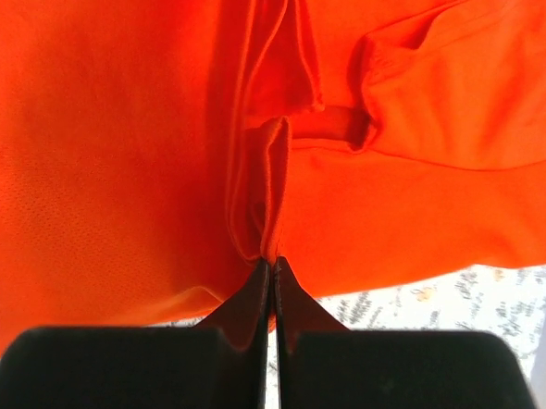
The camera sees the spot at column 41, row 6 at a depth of 5.5 inches.
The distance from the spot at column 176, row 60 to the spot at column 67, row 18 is 1.7 inches.
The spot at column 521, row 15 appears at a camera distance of 8.6 inches.
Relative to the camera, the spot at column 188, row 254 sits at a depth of 6.7 inches.
